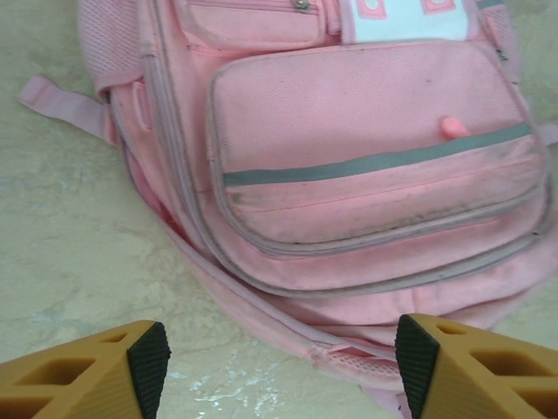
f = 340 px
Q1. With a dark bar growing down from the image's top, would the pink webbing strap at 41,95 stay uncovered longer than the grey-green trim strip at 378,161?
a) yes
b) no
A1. b

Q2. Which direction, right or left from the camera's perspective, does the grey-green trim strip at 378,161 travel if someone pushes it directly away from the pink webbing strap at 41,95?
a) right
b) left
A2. a

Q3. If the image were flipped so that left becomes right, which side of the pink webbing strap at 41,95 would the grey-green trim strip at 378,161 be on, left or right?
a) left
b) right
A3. a

